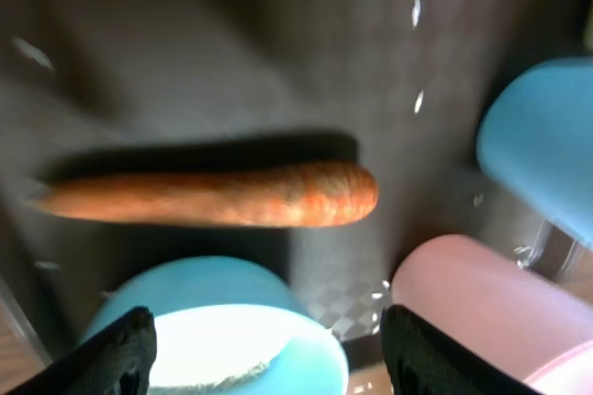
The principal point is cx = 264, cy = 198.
Prompt: In the camera's frame, with x forward, y right, z down, what is the (x, y, z) position of the orange carrot in metres?
Response: (0.133, 0.020, -0.002)

